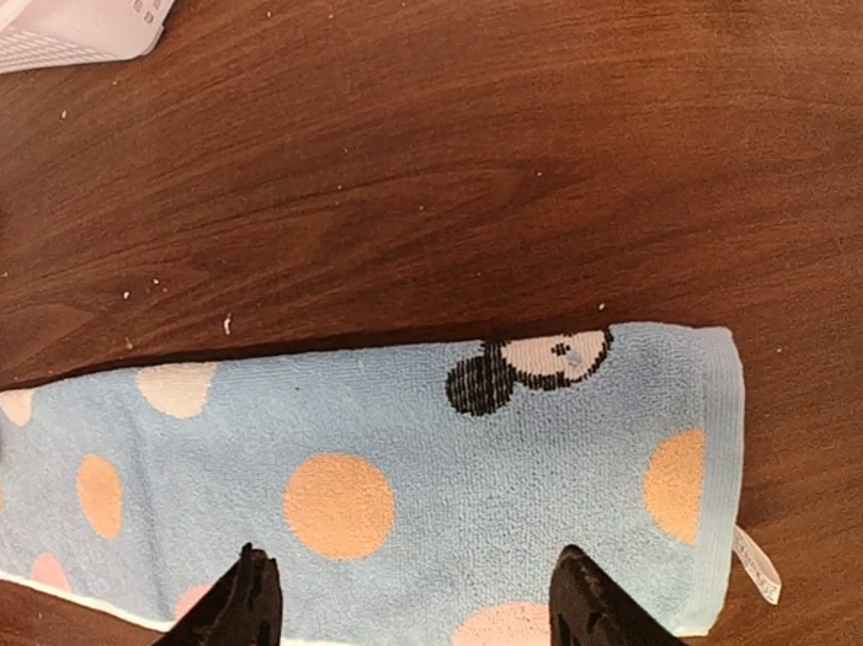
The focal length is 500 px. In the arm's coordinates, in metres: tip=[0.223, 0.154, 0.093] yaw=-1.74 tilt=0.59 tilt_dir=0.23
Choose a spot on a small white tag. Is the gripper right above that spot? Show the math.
Small white tag: at (757, 565)
Going straight down, the gripper lands at: (467, 491)
Offset right in the picture ≈ 0.118 m
Offset up in the picture ≈ -0.042 m
Picture right, in the arm's axes = (cos(yaw), sin(yaw)) = (cos(-1.74), sin(-1.74)) = (-0.168, -0.986)
Picture up, in the arm's axes = (-sin(yaw), cos(yaw)) = (0.986, -0.168)
Move = offset right × picture right + offset up × picture up = 0.118 × (-0.168, -0.986) + (-0.042) × (0.986, -0.168) = (-0.061, -0.109) m
Goal = tip + move = (0.223, 0.154) + (-0.061, -0.109) = (0.162, 0.045) m
Length of the move = √((-0.061)² + (-0.109)²) = 0.125 m
Lined up (within 0.02 m)? 0.125 ≥ 0.02, so no
